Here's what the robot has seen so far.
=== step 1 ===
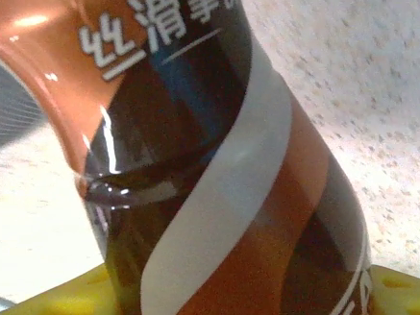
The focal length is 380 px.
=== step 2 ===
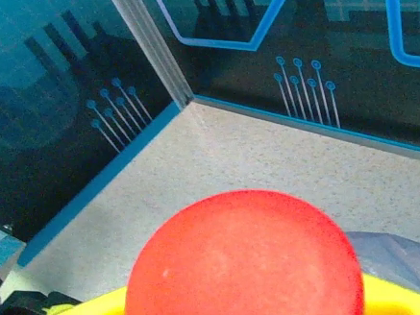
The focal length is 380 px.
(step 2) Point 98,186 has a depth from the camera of 831 millimeters.
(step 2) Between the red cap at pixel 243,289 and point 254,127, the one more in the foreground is the red cap at pixel 243,289.
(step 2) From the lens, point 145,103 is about 903 millimeters away.
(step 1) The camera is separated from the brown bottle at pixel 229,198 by 57 millimeters.
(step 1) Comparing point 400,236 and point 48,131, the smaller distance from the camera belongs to point 400,236.
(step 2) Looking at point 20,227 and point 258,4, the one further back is point 20,227.
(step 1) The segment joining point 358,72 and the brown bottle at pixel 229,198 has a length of 153 millimeters.
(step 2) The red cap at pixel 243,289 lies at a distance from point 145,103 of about 875 millimeters.
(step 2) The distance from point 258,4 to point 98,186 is 502 millimeters.
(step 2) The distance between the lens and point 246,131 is 748 millimeters.
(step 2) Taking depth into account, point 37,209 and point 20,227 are 44 millimeters apart.
